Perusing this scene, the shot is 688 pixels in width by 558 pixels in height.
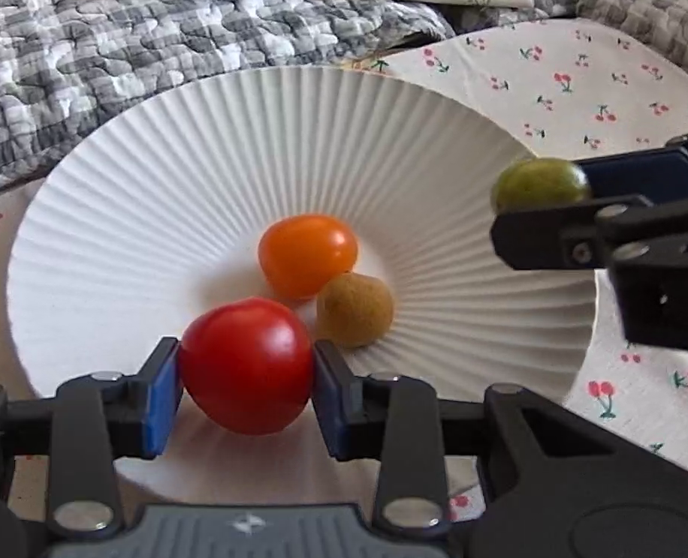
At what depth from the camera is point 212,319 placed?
136 millimetres

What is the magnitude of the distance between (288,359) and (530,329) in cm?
9.3

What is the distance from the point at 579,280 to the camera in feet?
0.615

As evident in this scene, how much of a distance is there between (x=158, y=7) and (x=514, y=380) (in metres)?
0.276

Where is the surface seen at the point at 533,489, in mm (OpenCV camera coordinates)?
(26, 28, 69)

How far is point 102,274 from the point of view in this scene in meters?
0.192

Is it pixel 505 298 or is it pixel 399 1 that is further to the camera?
pixel 399 1

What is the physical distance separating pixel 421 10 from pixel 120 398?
327mm

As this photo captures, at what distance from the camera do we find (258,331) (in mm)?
133

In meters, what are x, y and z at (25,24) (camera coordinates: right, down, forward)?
(-0.183, -0.148, 0.264)

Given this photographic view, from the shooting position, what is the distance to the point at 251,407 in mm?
132

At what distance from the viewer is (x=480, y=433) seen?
0.326 ft

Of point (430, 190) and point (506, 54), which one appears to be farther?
point (506, 54)

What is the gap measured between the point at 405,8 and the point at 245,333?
0.276 meters

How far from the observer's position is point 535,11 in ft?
1.264

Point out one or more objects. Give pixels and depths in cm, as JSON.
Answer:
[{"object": "orange tomato", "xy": [308, 256], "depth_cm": 20.1}, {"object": "round red tomato", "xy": [245, 365], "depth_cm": 13.0}, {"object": "white ribbed plate", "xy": [180, 136], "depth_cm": 23.6}]

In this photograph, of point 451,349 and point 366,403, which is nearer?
point 366,403

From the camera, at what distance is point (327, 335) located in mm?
195
